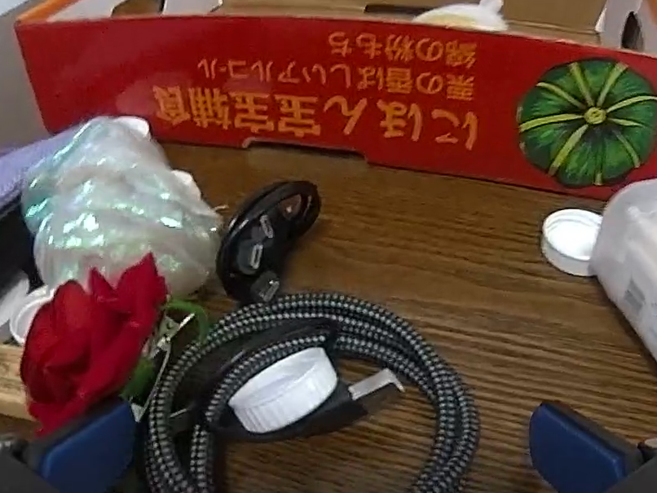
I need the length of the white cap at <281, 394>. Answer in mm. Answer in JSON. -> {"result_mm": 29}
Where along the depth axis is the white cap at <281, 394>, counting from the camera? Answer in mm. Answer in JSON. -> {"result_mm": 154}
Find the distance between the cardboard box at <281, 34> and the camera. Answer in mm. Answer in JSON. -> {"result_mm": 236}
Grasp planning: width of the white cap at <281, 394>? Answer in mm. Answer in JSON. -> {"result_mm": 16}
